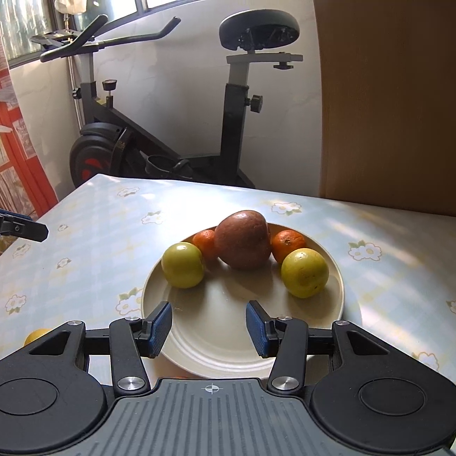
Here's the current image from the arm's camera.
width across the large brown fruit	55 millimeters
the beige plate at (208, 341) to the exercise bike at (112, 146) straight line	886 millimeters
the large brown fruit distance from lens	248 millimeters
